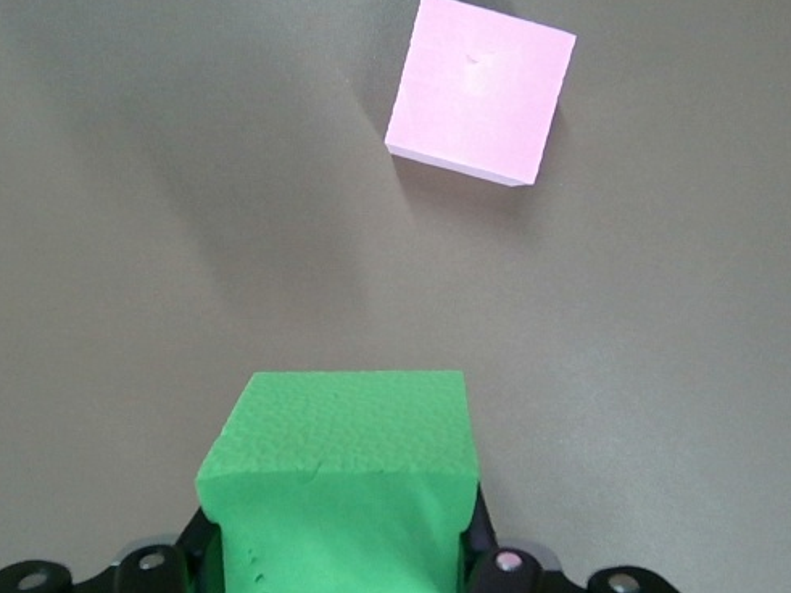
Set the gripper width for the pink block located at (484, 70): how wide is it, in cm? 6.2 cm.
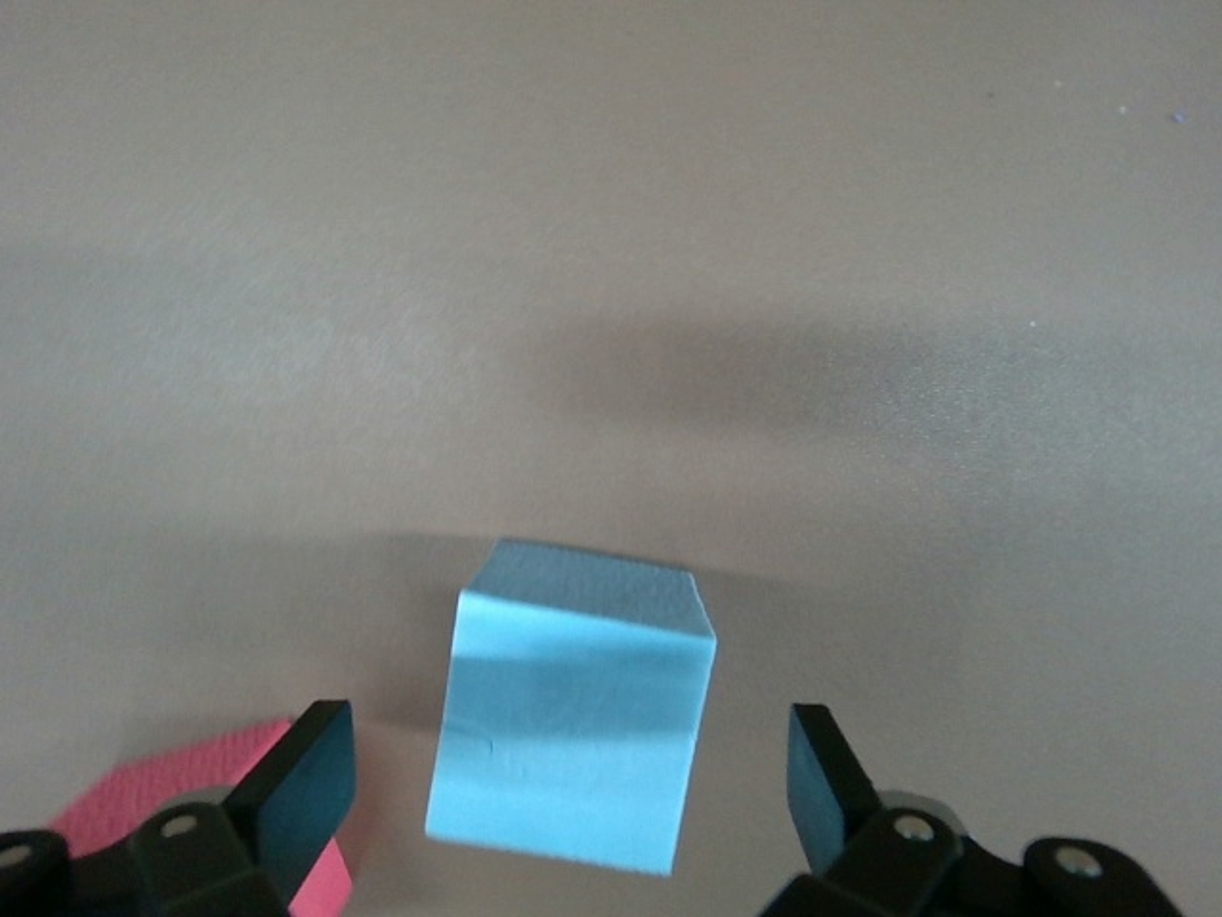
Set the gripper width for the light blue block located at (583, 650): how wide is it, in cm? 5.8 cm.
